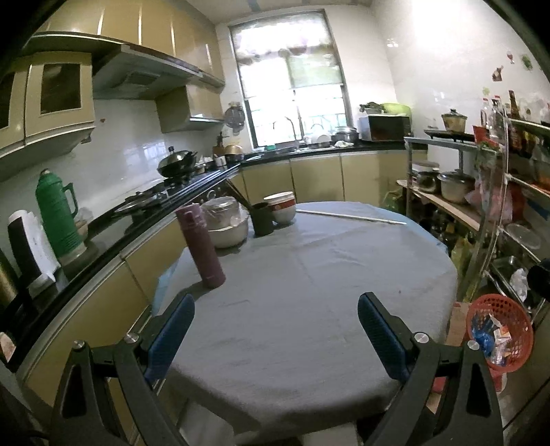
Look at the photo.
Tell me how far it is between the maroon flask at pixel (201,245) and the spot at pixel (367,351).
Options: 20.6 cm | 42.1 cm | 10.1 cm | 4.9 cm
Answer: 42.1 cm
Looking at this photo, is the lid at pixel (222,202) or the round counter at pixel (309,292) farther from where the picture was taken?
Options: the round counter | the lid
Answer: the lid
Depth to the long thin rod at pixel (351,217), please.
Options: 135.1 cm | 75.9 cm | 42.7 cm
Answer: 75.9 cm
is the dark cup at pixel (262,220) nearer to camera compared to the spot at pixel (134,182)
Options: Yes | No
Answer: Yes
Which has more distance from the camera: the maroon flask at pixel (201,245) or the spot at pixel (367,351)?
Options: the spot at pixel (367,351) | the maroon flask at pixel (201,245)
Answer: the maroon flask at pixel (201,245)
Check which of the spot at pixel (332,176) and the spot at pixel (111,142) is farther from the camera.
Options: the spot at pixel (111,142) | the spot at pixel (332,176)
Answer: the spot at pixel (332,176)
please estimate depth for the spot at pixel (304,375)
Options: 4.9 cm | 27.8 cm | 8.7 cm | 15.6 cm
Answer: 27.8 cm
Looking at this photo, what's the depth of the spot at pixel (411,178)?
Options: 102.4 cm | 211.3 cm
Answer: 102.4 cm
